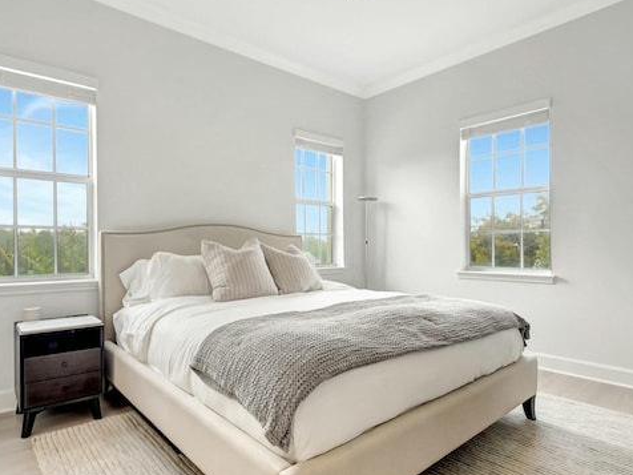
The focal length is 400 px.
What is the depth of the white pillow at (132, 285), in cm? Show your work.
Edge pixels: (137, 260), (137, 304)
Physical size ~ 31.9 cm
Apparent size = 304 - 260 = 44 px
Depth = focal length * physical size / apparent size = 400 * 31.9 / 44 = 290.0 cm
